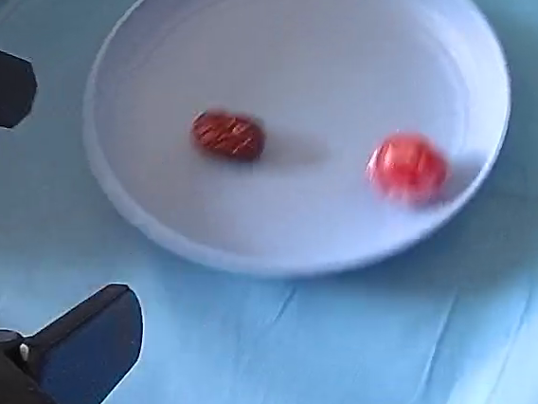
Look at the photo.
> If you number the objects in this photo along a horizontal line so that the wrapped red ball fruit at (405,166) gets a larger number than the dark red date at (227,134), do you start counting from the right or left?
left
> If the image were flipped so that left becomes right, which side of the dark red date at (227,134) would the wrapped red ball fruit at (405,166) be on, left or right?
left
